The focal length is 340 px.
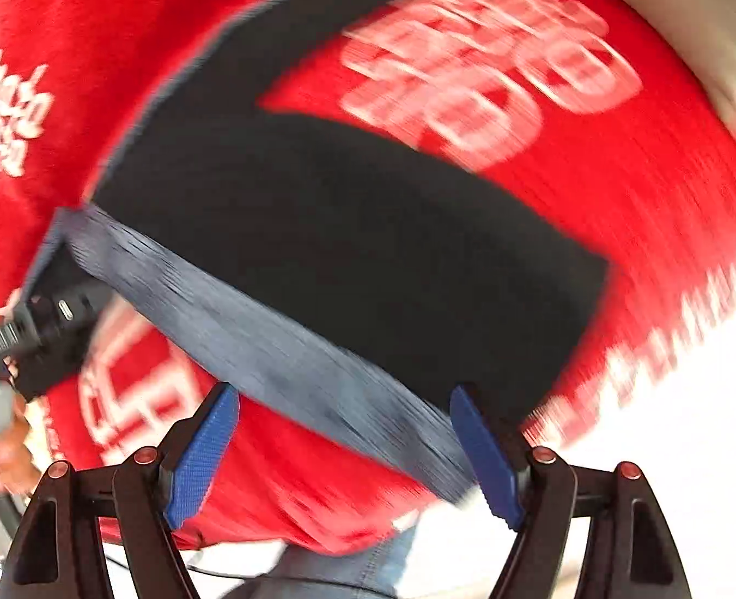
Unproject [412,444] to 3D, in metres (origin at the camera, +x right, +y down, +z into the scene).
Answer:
(0.024, 0.077, 0.165)

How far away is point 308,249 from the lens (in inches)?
7.28

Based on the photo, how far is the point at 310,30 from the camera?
210 mm

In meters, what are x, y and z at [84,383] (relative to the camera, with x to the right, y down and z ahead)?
(-0.319, 0.096, 0.271)

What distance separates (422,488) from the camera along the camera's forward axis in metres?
0.17

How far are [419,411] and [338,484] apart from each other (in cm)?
7.6

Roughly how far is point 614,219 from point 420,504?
205 millimetres

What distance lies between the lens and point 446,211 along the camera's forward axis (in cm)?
17.0

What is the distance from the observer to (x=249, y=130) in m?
0.22

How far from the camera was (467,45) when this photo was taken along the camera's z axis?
17.5 centimetres

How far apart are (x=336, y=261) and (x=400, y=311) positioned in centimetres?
4.4

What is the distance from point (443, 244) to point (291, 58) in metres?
0.20

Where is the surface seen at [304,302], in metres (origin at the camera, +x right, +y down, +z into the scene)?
(-0.035, 0.002, 0.182)

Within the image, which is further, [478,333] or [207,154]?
[207,154]

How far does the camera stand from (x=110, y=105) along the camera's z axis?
25.9 centimetres

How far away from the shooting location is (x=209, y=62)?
241 millimetres

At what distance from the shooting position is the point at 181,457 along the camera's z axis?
0.07 meters

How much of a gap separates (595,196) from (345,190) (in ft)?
0.48

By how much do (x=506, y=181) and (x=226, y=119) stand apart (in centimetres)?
21.3
